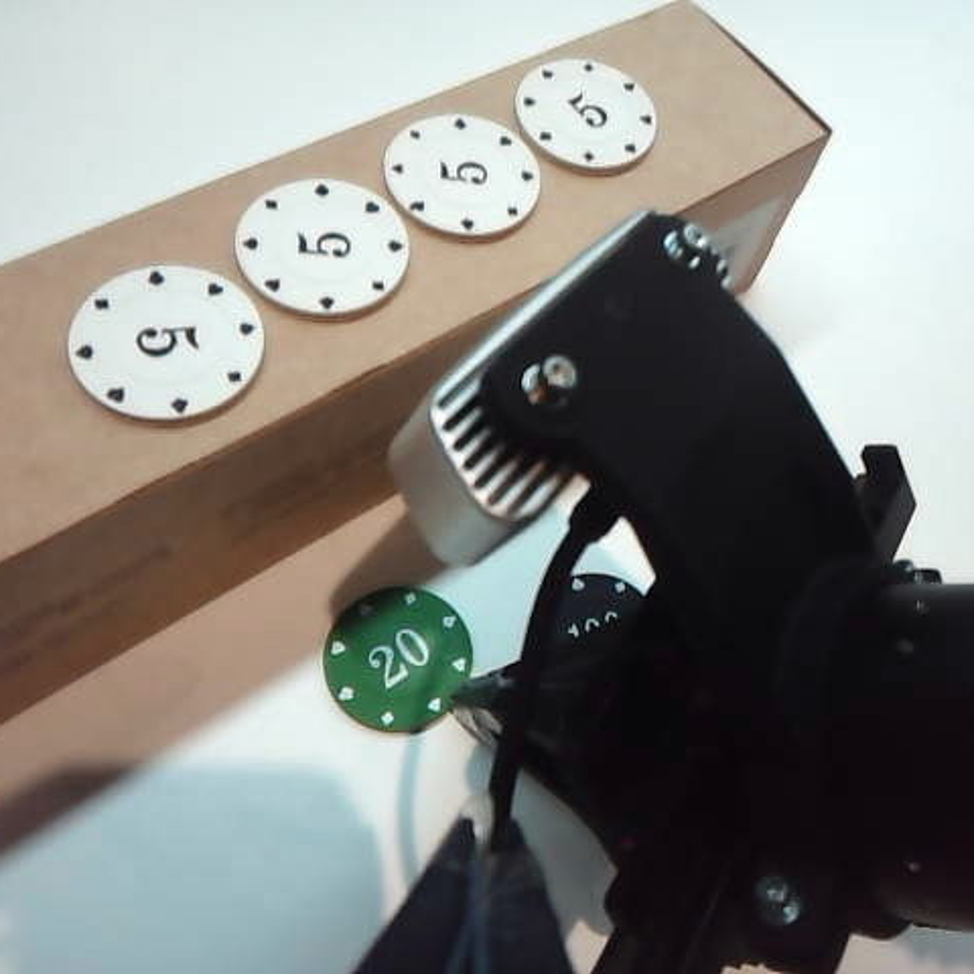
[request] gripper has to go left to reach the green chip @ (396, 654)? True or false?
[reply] true
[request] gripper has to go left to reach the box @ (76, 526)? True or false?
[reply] true
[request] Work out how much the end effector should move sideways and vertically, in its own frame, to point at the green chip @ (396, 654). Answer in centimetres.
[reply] To line the gripper up with the green chip @ (396, 654) in its own frame, it should move 3.9 cm to the left and 7.7 cm down.
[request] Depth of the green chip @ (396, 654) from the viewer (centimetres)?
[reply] The camera is 24.3 cm from the green chip @ (396, 654).
